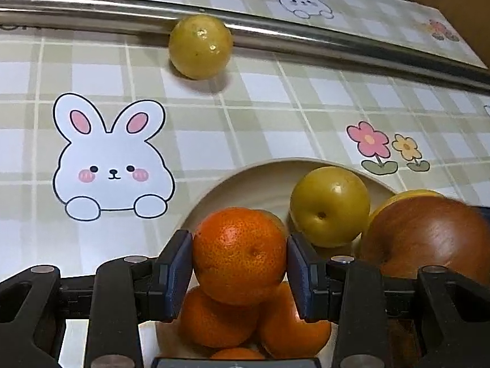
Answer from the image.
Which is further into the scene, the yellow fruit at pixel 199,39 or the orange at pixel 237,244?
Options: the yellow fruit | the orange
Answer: the yellow fruit
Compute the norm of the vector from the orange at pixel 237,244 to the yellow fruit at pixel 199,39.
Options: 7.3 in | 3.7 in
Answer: 7.3 in
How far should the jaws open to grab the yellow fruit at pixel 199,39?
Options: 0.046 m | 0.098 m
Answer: 0.046 m
